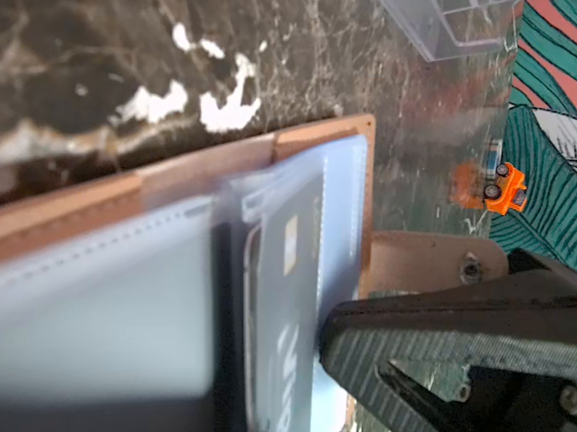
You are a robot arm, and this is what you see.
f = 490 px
Input: what depth is point x=419, y=162 at
[centimetres]
Output: Depth: 24.5 cm.
Input: How long would a straight line from point x=517, y=292 to point x=160, y=68 be? [centimetres]
Output: It's about 12.2 cm.
Input: Check whether the distance from the camera to point x=517, y=292 is below 9 cm. (yes/no)
Output: No.
Input: How far back from the lens is point x=160, y=68? [centimetres]
Output: Looks like 7.9 cm.
Input: Judge whether point x=209, y=257 lies more than 5.8 cm away from the camera. (yes/no)
Output: Yes.
